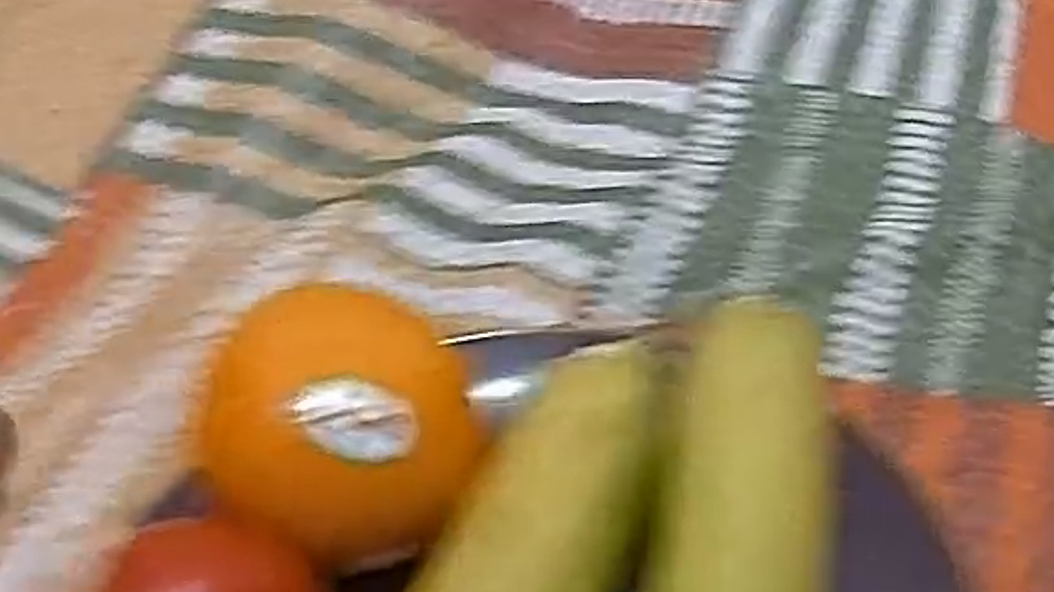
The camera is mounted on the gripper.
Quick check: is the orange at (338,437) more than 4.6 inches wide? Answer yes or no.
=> No.
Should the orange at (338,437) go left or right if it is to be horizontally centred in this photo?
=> Right.
